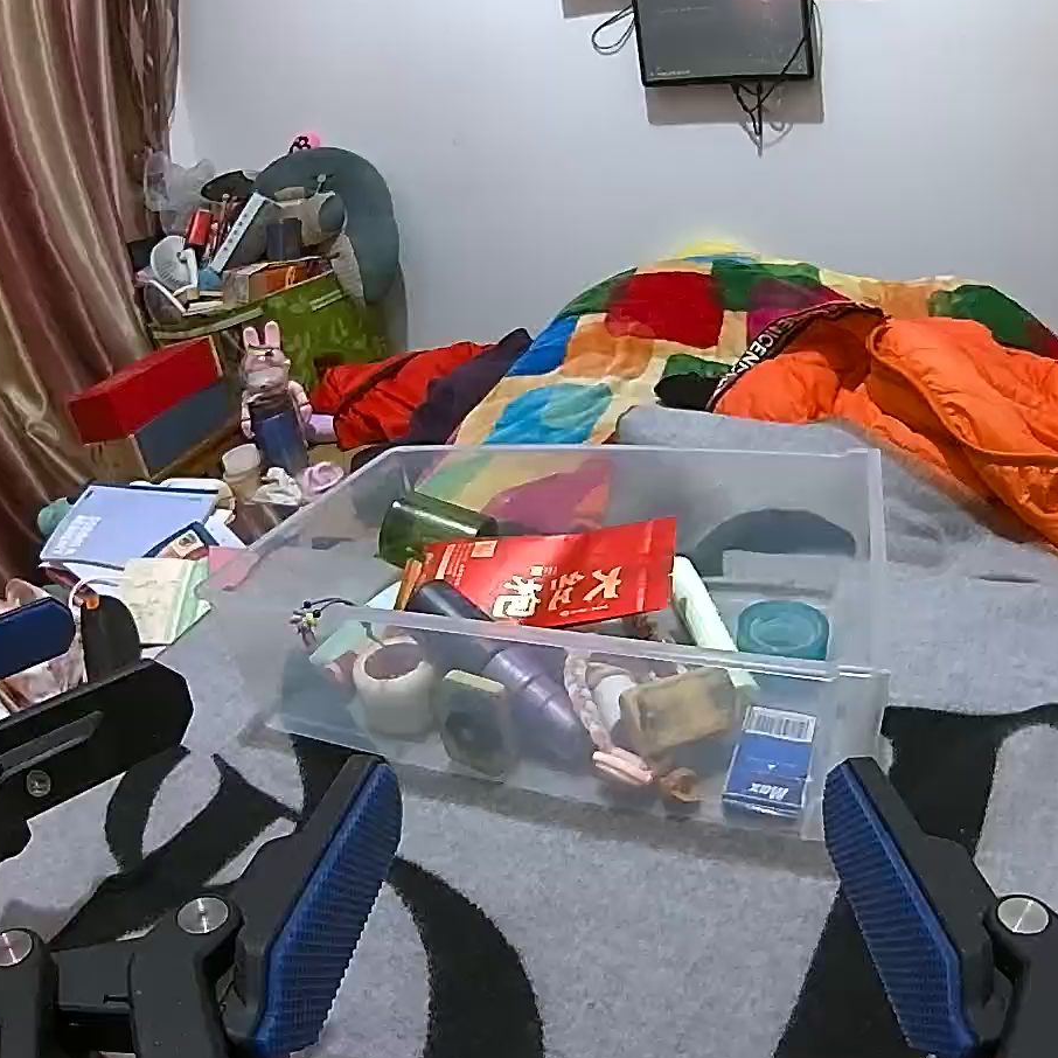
width across the small blue box at <771, 764> - 2.3 cm
the orange jacket at <995, 422> or the dark green cup at <433, 524> farther away - The orange jacket
